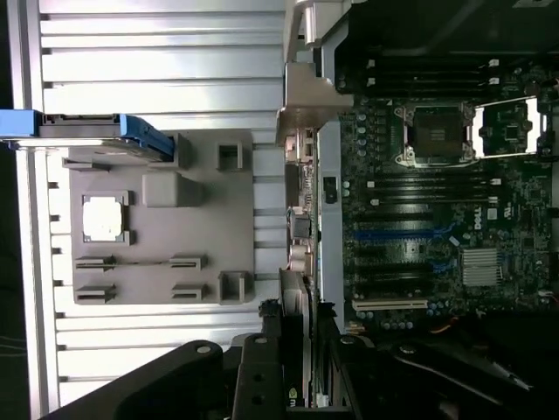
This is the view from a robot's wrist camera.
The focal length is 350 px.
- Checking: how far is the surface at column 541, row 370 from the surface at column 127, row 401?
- Roughly 400 mm in a straight line.
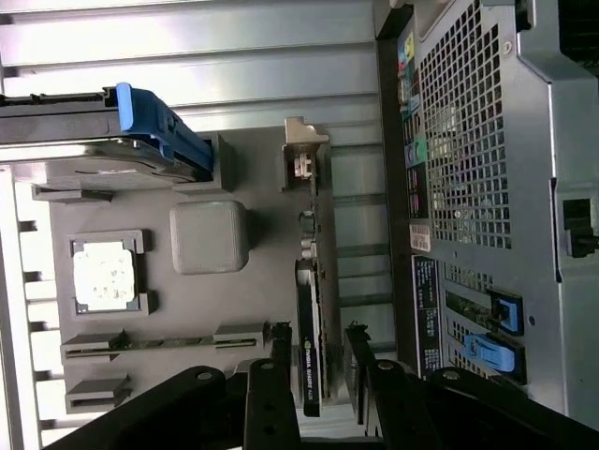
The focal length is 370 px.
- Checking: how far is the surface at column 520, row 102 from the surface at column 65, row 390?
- Roughly 351 mm in a straight line.
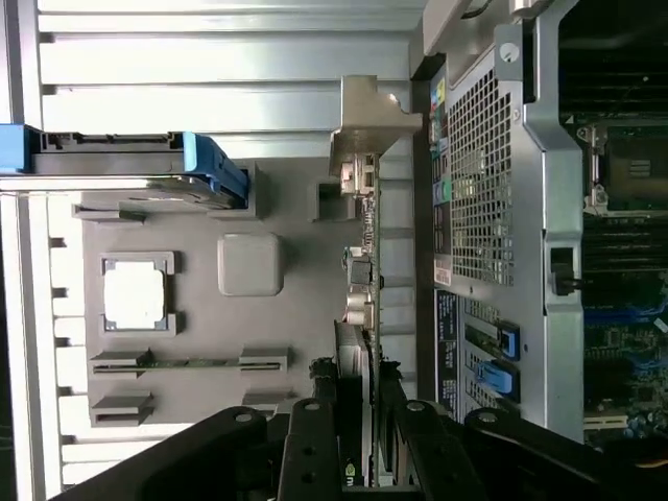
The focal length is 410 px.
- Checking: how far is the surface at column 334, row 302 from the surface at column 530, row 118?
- Roughly 198 mm in a straight line.
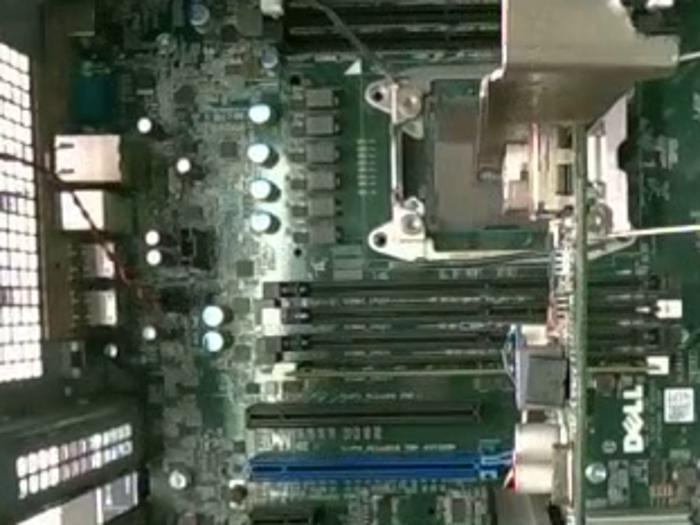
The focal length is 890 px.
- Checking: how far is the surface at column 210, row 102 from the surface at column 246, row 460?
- Roughly 140 mm in a straight line.
